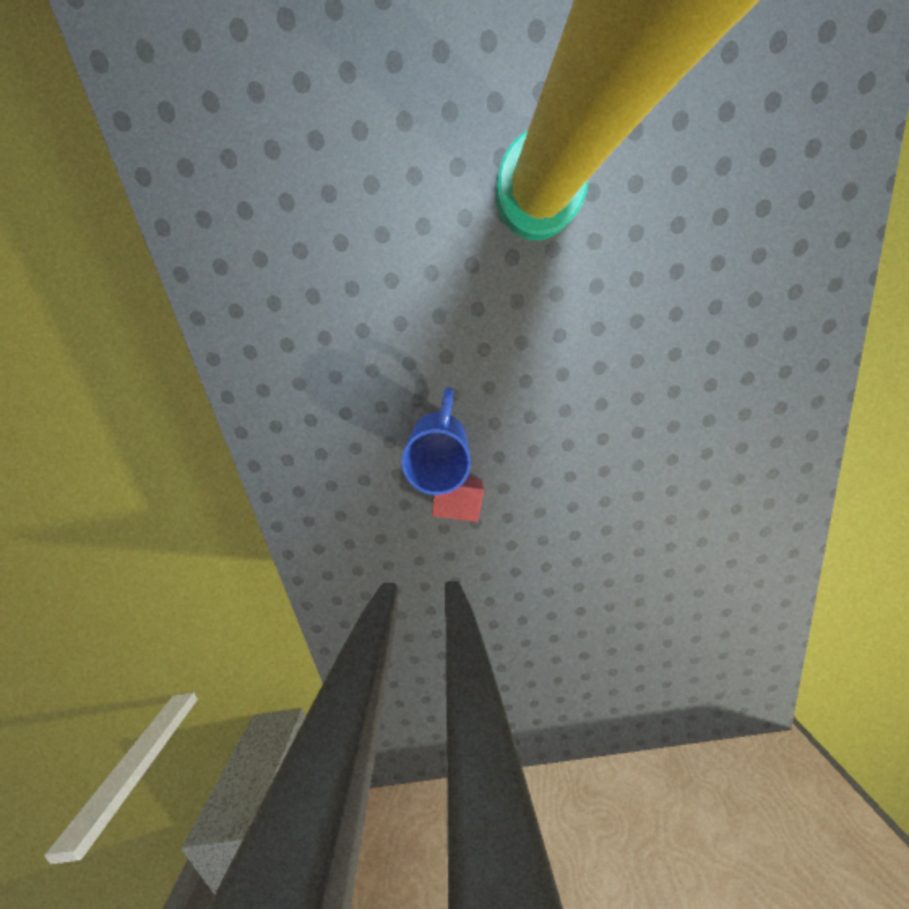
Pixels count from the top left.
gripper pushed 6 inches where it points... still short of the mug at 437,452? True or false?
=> True.
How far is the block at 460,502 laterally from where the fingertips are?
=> 1.2 inches right.
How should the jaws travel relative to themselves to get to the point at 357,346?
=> 3.5 inches left, 4.2 inches up, 11.4 inches forward.
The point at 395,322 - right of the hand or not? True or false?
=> False.
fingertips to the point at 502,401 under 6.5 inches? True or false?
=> False.
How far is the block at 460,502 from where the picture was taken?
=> 15.9 inches.
